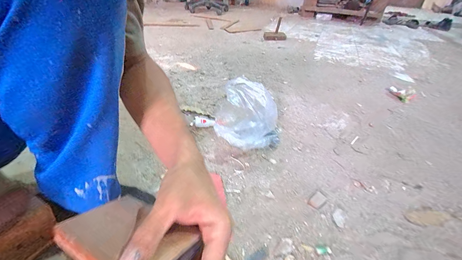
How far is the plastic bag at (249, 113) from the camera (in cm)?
62.2
